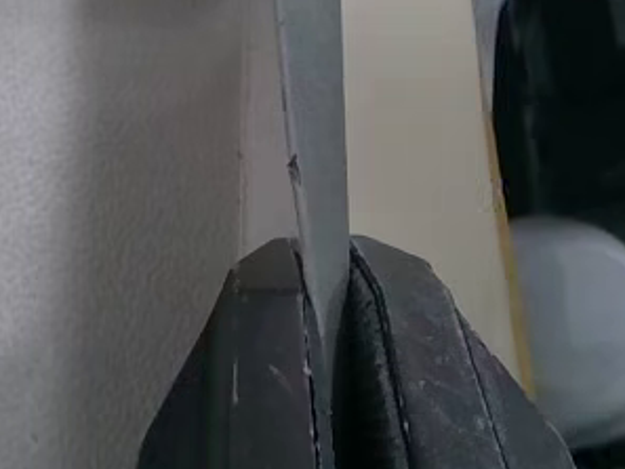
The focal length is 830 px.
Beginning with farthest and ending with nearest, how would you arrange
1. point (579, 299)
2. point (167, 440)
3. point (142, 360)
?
point (579, 299)
point (142, 360)
point (167, 440)

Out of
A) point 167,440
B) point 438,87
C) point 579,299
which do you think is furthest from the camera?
point 579,299

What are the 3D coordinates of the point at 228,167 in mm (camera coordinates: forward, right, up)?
(130, -13, 11)

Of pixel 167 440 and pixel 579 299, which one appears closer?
pixel 167 440

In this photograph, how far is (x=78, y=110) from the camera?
0.395ft

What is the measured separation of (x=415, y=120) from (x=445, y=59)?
19 millimetres

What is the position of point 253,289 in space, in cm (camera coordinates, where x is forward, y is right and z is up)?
(7.9, -0.6, -0.5)

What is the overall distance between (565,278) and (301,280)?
0.28m

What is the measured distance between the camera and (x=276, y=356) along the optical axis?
0.07 metres

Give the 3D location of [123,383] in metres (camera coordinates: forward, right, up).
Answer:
(0.110, -0.025, -0.020)

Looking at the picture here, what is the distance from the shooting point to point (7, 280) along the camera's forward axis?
10.8cm

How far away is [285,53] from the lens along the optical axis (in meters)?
0.09

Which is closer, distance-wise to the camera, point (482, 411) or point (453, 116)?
point (482, 411)

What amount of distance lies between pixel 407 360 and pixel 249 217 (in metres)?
0.06

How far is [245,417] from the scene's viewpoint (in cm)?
6.6

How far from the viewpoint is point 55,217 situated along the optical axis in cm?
11.3

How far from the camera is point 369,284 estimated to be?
0.260 ft

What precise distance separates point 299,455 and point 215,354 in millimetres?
13

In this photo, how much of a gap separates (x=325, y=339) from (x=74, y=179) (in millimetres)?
55

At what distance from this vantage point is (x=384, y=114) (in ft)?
0.53

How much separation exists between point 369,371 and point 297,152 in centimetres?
2.5

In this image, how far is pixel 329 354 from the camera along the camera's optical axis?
77mm
